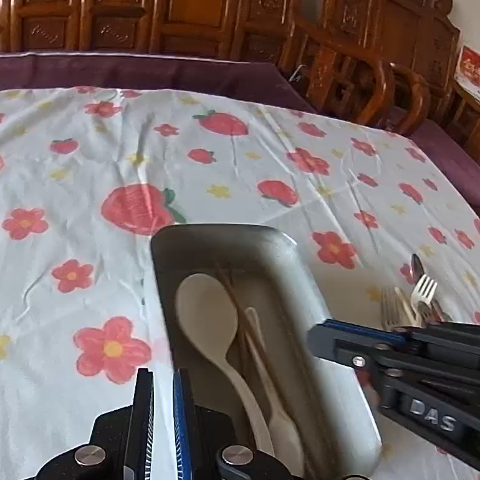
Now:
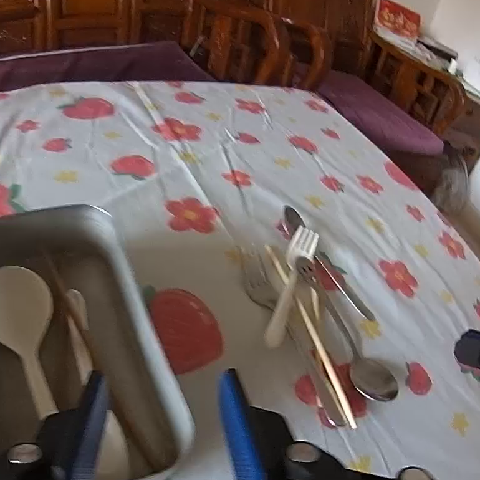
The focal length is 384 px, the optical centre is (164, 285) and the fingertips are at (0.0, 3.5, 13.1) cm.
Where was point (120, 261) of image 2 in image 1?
[300, 285]
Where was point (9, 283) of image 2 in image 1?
[204, 292]
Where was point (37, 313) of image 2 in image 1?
[227, 327]
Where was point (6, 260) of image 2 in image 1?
[192, 267]
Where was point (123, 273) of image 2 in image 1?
[304, 297]
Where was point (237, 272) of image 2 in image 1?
[378, 309]
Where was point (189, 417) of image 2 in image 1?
[378, 434]
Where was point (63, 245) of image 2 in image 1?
[233, 260]
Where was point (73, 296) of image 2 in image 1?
[249, 313]
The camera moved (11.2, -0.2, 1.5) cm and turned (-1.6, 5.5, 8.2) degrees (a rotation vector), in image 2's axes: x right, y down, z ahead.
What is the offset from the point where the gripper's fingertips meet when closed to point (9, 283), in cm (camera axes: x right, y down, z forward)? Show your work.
Same point in image 1: (204, 292)
Lens distortion: small
With the camera's turn undone = (204, 292) rotated by (1.6, -5.5, -8.2) degrees = (167, 278)
Parallax in x = 167 - 9 = 158 px
Pixels from centre = 167 - 164 = 3 px
Depth = (focal length * move right - pixels from centre * move ahead) / parallax = (384 * 11.2 - 3 * 1.5) / 158 = (4300.8 - 4.5) / 158 = 4296.3 / 158 = 27.2 cm
Right of the camera: about -11.6 cm
Down from the camera: about -0.1 cm
Offset = (right, down, depth) - fingertips = (-11.6, -0.1, 27.2) - (0.0, 3.5, 13.1) = (-11.6, -3.6, 14.1) cm
If I closed now, would that point be between the fingertips? no
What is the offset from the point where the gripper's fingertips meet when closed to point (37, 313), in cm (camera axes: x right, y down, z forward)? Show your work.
Same point in image 1: (227, 327)
Lens distortion: small
With the camera's turn undone = (227, 327) rotated by (1.6, -5.5, -8.2) degrees = (194, 309)
Parallax in x = 194 - 37 = 157 px
Pixels from centre = 194 - 164 = 30 px
Depth = (focal length * move right - pixels from centre * move ahead) / parallax = (384 * 11.2 - 30 * 1.5) / 157 = (4300.8 - 45) / 157 = 4255.8 / 157 = 27.1 cm
Right of the camera: about -9.3 cm
Down from the camera: about 2.1 cm
Offset = (right, down, depth) - fingertips = (-9.3, 2.1, 27.1) - (0.0, 3.5, 13.1) = (-9.3, -1.4, 14.0) cm
If I closed now, would that point be between the fingertips? no
